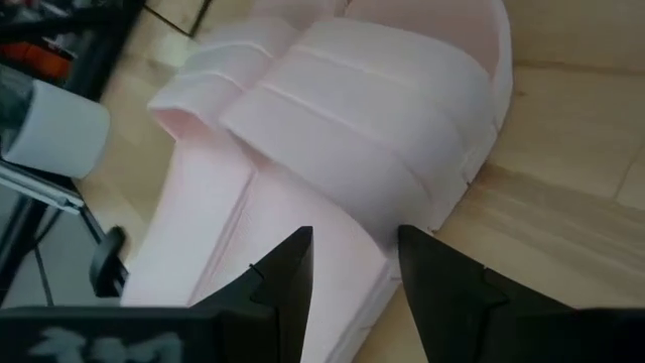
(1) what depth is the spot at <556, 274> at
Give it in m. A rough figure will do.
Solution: Roughly 0.12 m.
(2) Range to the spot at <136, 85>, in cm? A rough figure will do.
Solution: Its depth is about 39 cm.
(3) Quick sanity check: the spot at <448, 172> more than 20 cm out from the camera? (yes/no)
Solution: no
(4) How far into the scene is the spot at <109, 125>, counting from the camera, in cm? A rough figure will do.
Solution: It's roughly 40 cm from the lens.
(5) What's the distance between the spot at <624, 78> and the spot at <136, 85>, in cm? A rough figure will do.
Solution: 44 cm or so.
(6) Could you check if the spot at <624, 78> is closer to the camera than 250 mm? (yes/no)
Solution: yes
